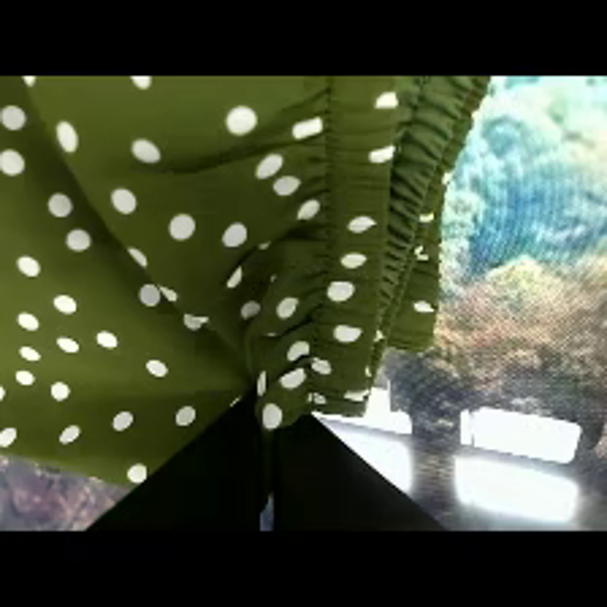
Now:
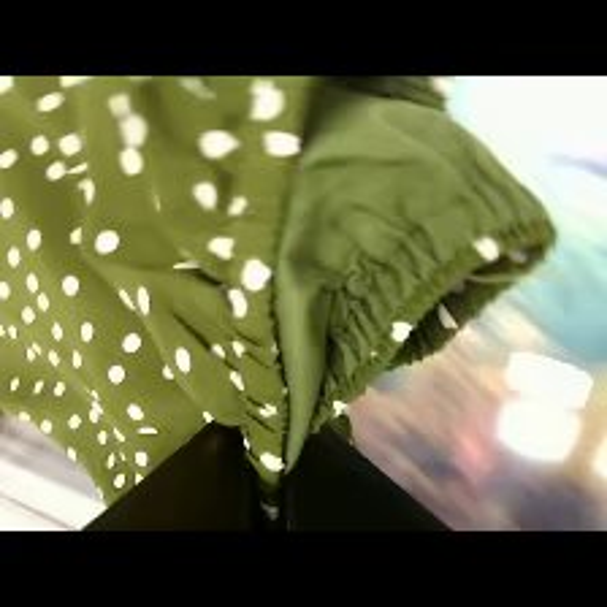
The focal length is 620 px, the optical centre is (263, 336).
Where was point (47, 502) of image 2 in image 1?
out of view
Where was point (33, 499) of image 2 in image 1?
out of view
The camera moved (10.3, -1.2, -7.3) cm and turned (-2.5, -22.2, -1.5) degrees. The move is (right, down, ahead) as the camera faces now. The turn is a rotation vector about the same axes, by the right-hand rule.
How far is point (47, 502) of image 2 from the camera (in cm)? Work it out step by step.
In image 1: out of view, so can't triangulate
Estimated depth ≈ 46.2 cm
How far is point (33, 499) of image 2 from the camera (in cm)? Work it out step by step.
In image 1: out of view, so can't triangulate
Estimated depth ≈ 47.2 cm
